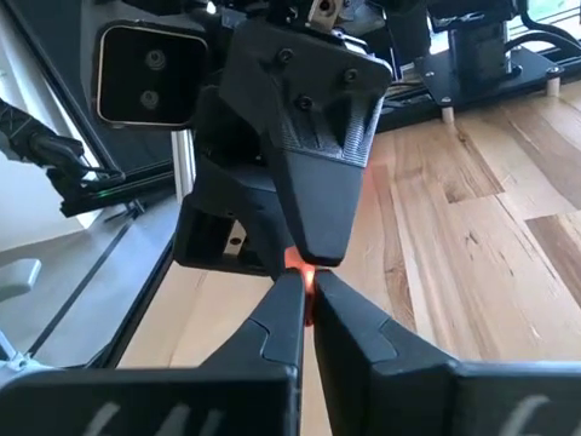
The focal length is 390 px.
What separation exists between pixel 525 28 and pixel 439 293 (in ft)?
1.184

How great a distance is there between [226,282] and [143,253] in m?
2.006

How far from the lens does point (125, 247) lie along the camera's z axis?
233.2 centimetres

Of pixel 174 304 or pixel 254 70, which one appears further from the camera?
pixel 174 304

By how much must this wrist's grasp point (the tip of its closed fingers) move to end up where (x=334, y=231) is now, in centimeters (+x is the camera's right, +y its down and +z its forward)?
(0.8, -1.4, 1.2)

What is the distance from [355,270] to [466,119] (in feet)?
0.828

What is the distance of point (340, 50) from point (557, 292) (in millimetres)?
196

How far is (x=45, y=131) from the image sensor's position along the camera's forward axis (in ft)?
1.827

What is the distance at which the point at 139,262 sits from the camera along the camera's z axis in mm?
2118

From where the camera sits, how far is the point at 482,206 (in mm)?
315

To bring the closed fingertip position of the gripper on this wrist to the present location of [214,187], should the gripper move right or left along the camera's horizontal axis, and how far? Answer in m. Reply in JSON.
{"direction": "left", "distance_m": 0.037}

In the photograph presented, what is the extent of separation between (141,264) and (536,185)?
6.793ft

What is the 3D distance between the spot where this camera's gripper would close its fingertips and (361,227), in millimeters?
242

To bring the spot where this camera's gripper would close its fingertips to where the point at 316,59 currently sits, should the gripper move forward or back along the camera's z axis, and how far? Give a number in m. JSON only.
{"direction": "forward", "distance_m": 0.022}

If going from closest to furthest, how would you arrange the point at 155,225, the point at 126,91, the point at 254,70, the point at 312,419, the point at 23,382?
the point at 23,382 < the point at 254,70 < the point at 126,91 < the point at 312,419 < the point at 155,225

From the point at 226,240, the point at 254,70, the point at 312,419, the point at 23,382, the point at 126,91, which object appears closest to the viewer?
the point at 23,382

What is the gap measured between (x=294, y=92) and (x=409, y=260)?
195 mm

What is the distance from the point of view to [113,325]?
1.721 metres

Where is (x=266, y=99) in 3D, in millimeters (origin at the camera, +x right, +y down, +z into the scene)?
(-8, -39, 129)

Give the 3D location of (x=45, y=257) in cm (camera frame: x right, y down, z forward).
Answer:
(-168.0, 26.9, 259.7)

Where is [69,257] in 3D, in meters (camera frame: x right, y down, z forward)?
(-1.438, 0.255, 2.478)

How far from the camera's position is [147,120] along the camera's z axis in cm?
16.2

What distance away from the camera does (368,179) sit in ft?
1.329

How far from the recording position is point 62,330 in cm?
181.8

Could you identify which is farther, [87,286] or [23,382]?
[87,286]

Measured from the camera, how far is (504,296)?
0.790 ft

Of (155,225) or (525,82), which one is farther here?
(155,225)
